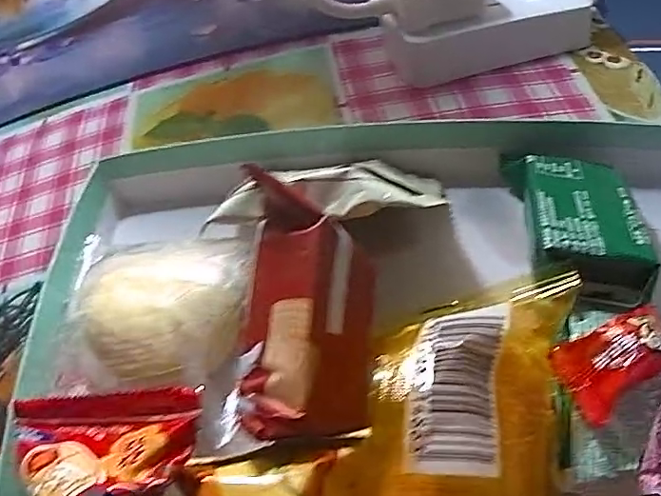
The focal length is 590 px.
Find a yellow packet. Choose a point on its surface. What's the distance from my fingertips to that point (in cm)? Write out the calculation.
Where the fingertips would meet: at (372, 484), depth ≈ 12.9 cm
Yellow packet: at (450, 484), depth ≈ 13.7 cm
Ahead = object depth - fingertip depth = 13.7 - 12.9 = 0.8 cm
Right of the fingertips ≈ 1.9 cm
Down from the fingertips ≈ 0.2 cm
Straight-line distance = √(ahead² + right² + down²) = √(0.8² + 1.9² + 0.2²) = 2.1 cm
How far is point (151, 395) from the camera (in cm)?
15.8
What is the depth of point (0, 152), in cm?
30.4
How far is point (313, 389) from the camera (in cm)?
16.0
